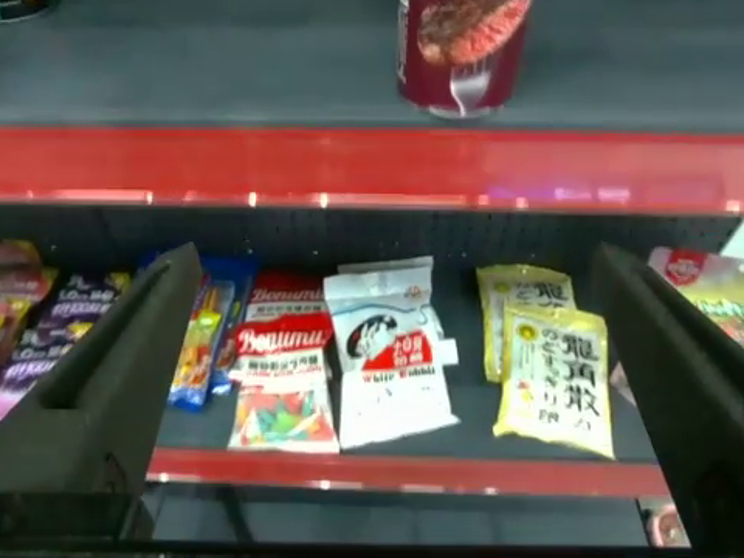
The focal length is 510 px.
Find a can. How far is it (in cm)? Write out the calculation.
Position in the image: (459, 53)
Endpoints: (397, 59), (520, 59)
Span in the image = 520 - 397 = 123 px
Actual span ~ 6.3 cm
Distance = focal length * actual span / span in the image = 510 * 6.3 / 123 = 26.1 cm
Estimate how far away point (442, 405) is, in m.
0.599
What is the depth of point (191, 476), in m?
0.604
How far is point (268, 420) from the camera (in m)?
0.597
